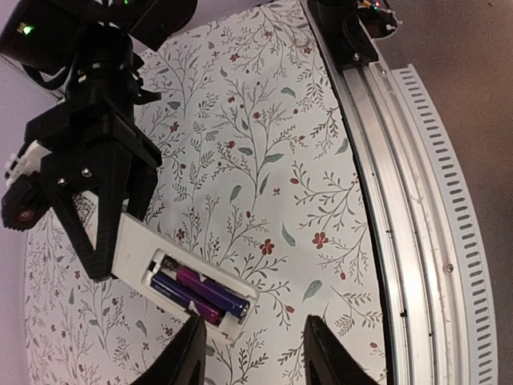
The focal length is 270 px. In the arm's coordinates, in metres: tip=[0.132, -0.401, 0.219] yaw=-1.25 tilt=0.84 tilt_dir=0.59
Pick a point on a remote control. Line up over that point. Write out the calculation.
Remote control: at (148, 257)
Spot straight below the gripper: (310, 302)
Gap right in the image ~ -0.069 m
Gap up in the image ~ 0.030 m
Image right, in the arm's axes = (cos(yaw), sin(yaw)) = (cos(-1.25), sin(-1.25)) = (0.315, -0.949)
Image up, in the arm's axes = (-sin(yaw), cos(yaw)) = (0.949, 0.315)
Move = gap right * image right + gap up * image up = -0.069 * (0.315, -0.949) + 0.030 * (0.949, 0.315) = (0.007, 0.075) m
New position = tip + move = (0.132, -0.401) + (0.007, 0.075) = (0.139, -0.326) m
Length of the move = sqrt(0.007**2 + 0.075**2) = 0.075 m
Lined up before the move (within 0.02 m)? 0.075 >= 0.02, so no
